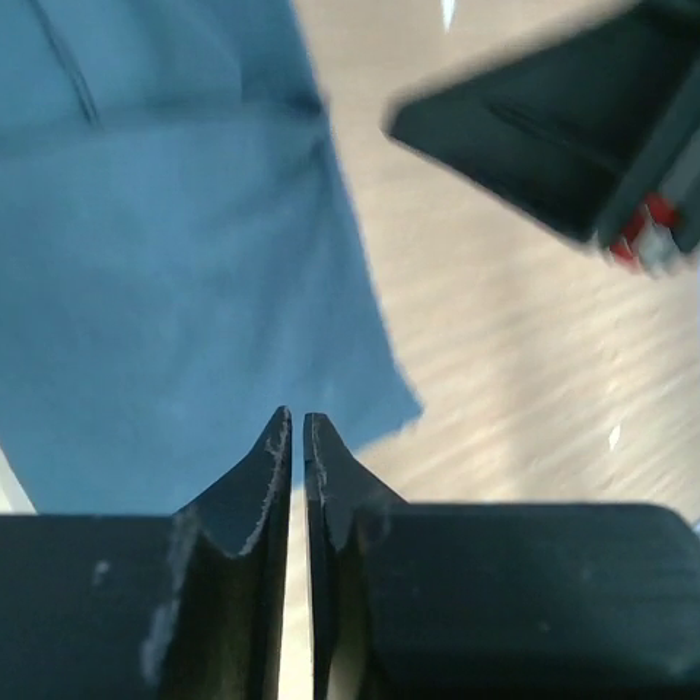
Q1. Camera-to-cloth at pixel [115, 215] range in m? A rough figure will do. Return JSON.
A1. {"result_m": 0.24}

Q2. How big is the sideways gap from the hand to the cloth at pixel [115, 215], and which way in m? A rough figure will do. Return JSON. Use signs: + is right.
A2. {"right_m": -0.08}

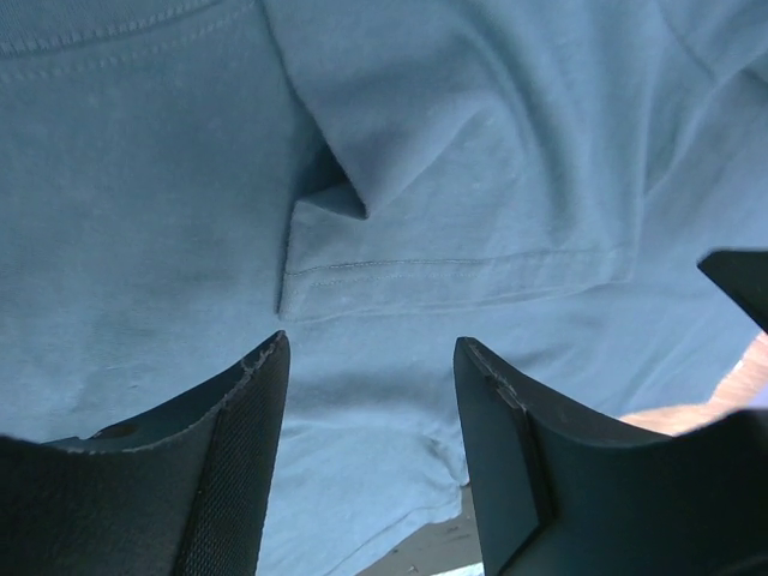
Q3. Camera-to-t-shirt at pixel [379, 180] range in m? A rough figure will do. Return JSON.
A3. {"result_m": 0.15}

